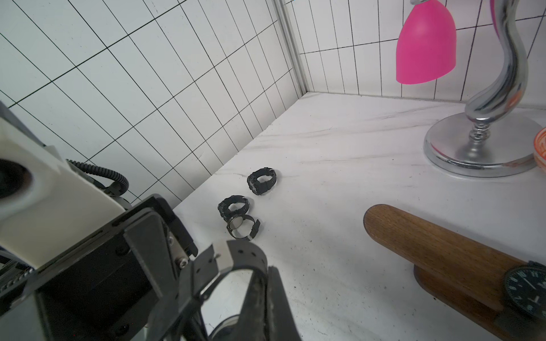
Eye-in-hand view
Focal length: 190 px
### The spot at pixel (227, 195) and the watch at pixel (248, 256): which one is nearer to the camera? Answer in a sentence.
The spot at pixel (227, 195) and the watch at pixel (248, 256) differ in depth, and the closer of them is the watch at pixel (248, 256).

### How distant is the watch at pixel (248, 256) from the spot at pixel (141, 172)? Answer in a sentence.
Going straight from the spot at pixel (141, 172) to the watch at pixel (248, 256) covers 67.4 centimeters.

### How far is the spot at pixel (476, 283) away from the spot at pixel (405, 187)? Answer in a sentence.
distance from the spot at pixel (476, 283) to the spot at pixel (405, 187) is roughly 19.7 centimeters

### The spot at pixel (339, 113) or the spot at pixel (390, 222): which one is nearer the camera? Answer in a sentence.
When the spot at pixel (339, 113) and the spot at pixel (390, 222) are compared by distance to the camera, the closer is the spot at pixel (390, 222).

### How far does the camera sit from the spot at pixel (476, 283)? Answer in a sentence.
Along the camera's viewing axis, the spot at pixel (476, 283) is 18.6 centimeters out.

### Distance of the spot at pixel (141, 172) from the lens? Answer in a sentence.
Along the camera's viewing axis, the spot at pixel (141, 172) is 62.9 centimeters out.

### Could you figure out which of the spot at pixel (405, 187) and the spot at pixel (78, 156) is farther away? Answer in a sentence.
Between the spot at pixel (405, 187) and the spot at pixel (78, 156), the greater distance from the camera belongs to the spot at pixel (78, 156).

### how far apart the spot at pixel (390, 222) and the spot at pixel (339, 113)
Answer in a sentence.
From the spot at pixel (390, 222) to the spot at pixel (339, 113) it is 43.9 centimeters.

